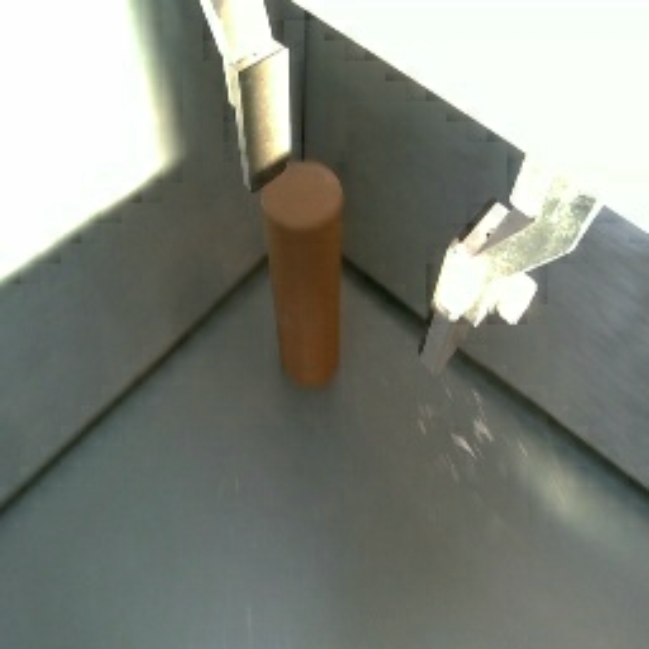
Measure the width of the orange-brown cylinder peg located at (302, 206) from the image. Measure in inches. It measures about 1.4 in.
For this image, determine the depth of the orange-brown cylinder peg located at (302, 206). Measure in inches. 7.5 in or so.
